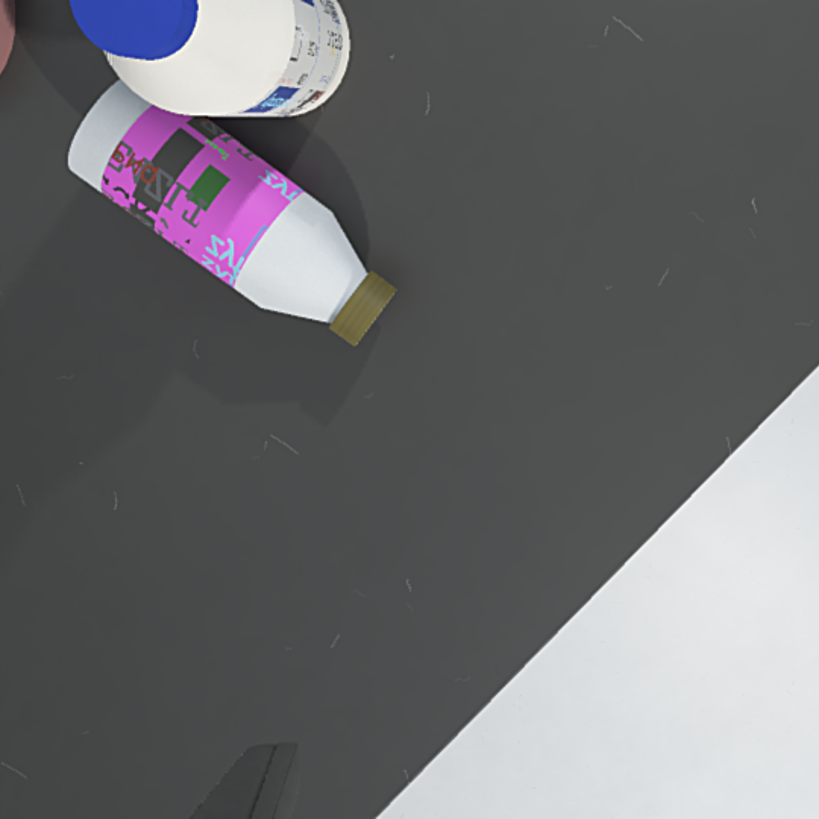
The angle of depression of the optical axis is 72 deg.
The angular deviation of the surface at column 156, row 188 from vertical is 81 deg.
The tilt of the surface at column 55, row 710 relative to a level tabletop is 0 deg.
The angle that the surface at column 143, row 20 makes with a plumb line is 90 deg.
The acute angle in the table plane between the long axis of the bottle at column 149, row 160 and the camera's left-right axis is 35 deg.
